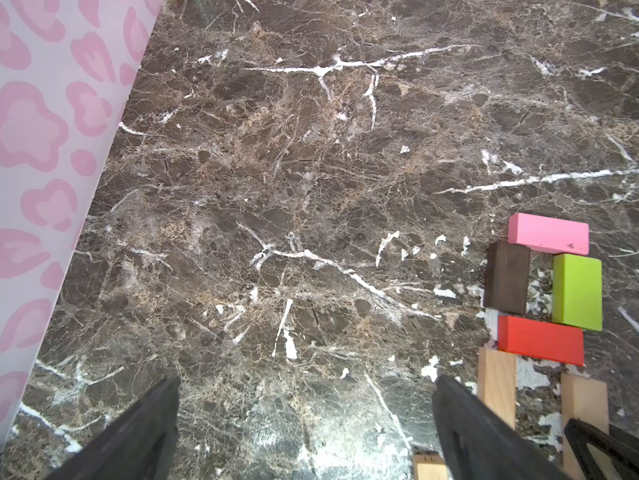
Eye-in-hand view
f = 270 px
**Question:** Question for the scene: gripper goes 4 inches ahead in its facing direction — is the marble at column 336, row 144 still beyond it?
**Answer:** yes

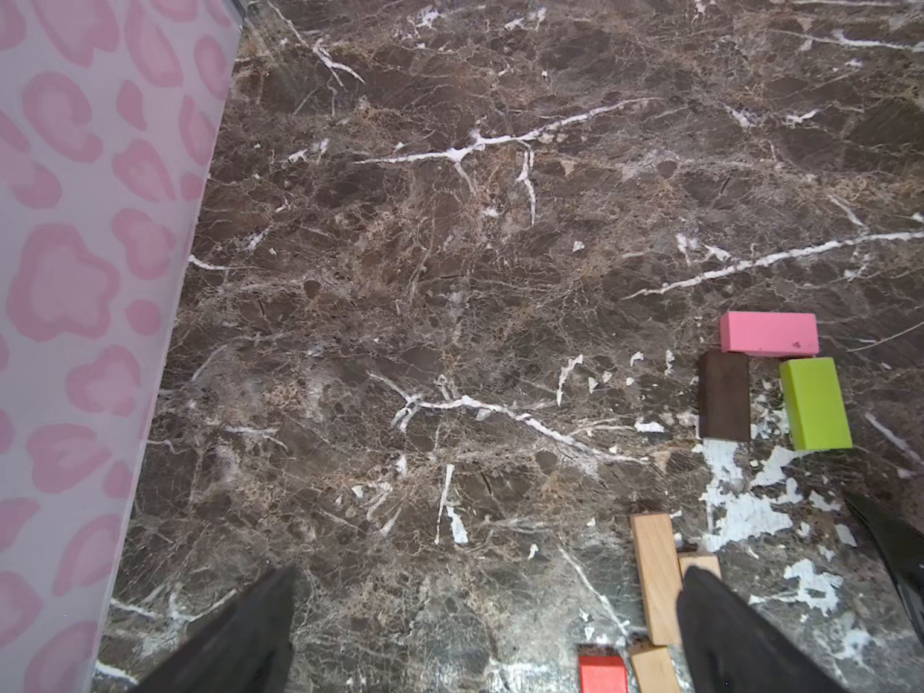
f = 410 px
**Question:** Question for the scene: gripper goes 5 inches ahead in its facing direction — is the dark brown block at column 722, row 366 still beyond it?
**Answer:** yes

